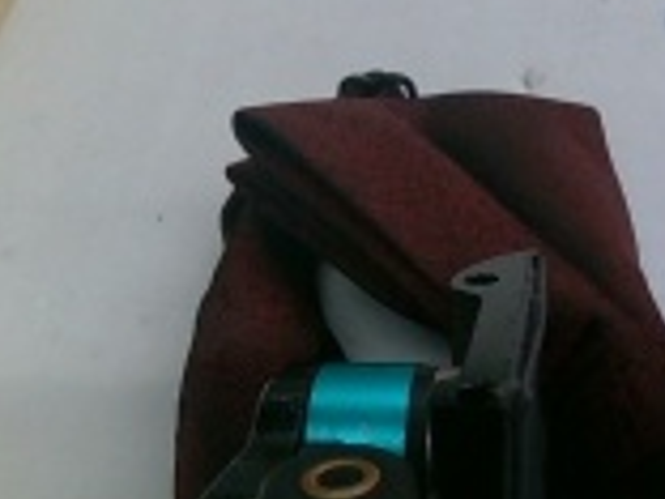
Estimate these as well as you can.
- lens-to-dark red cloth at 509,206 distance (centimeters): 11.0
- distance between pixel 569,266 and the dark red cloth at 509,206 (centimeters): 1.4
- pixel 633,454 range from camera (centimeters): 8.4
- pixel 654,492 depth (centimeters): 8.3
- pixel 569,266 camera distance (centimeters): 9.9
